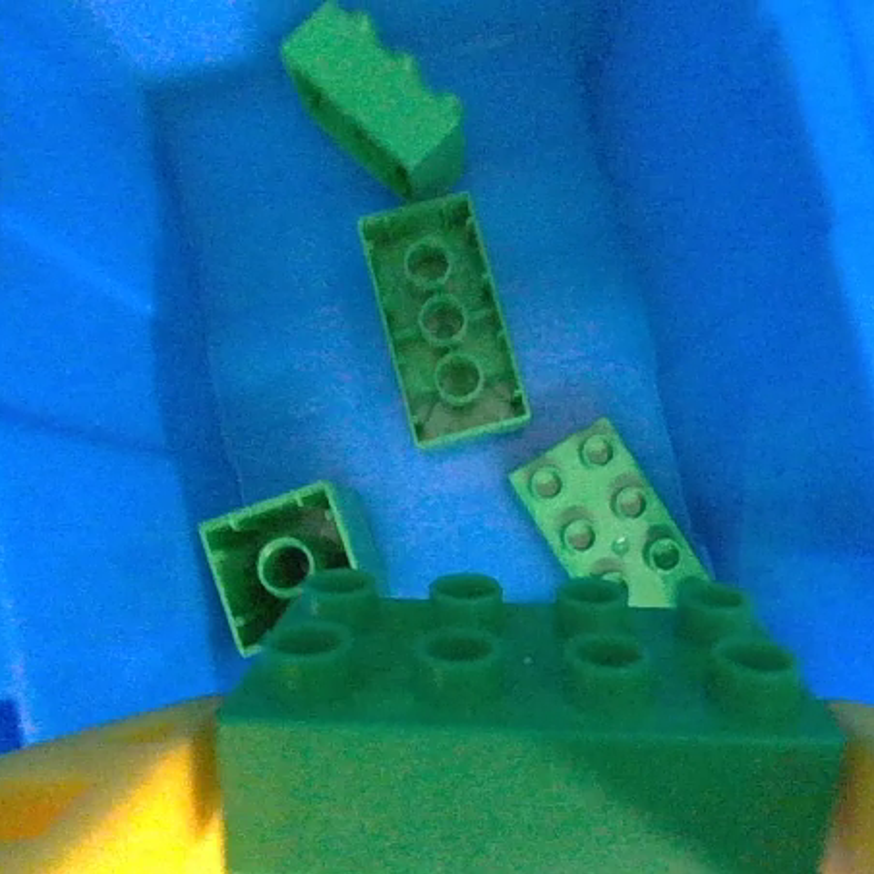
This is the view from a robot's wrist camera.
Width-wise, the green lego at pixel (461,381) comes in at three centimetres.
In camera coordinates, the green brick at pixel (366,95) has a depth of nineteen centimetres.
The maximum extent of the green lego at pixel (461,381) is roughly six centimetres.
